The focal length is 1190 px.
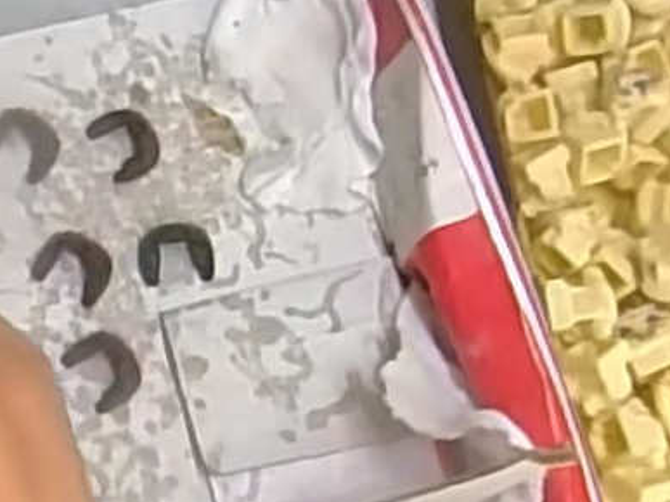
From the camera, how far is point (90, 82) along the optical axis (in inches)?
10.22

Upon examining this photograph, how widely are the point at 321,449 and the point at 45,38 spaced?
10.8 cm

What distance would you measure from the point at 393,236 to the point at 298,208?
21 mm

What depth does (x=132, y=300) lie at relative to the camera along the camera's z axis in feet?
0.82

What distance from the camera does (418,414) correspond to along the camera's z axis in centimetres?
23.2

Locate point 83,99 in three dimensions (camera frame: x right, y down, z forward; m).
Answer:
(-0.055, -0.034, 0.258)

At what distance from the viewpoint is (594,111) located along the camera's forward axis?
268mm

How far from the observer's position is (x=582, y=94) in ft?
0.90

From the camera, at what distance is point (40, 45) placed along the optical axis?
25.8 cm

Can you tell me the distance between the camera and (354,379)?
252 millimetres

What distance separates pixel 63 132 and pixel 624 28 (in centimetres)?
12.5

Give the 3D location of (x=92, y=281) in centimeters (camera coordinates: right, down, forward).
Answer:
(-5.1, 0.6, 24.7)

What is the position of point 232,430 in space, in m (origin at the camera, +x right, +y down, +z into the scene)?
(-0.021, 0.037, 0.243)

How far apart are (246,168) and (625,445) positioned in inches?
3.85

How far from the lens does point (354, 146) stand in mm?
263

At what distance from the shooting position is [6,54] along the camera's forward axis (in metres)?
0.26

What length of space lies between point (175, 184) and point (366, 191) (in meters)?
0.04

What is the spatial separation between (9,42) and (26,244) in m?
0.05
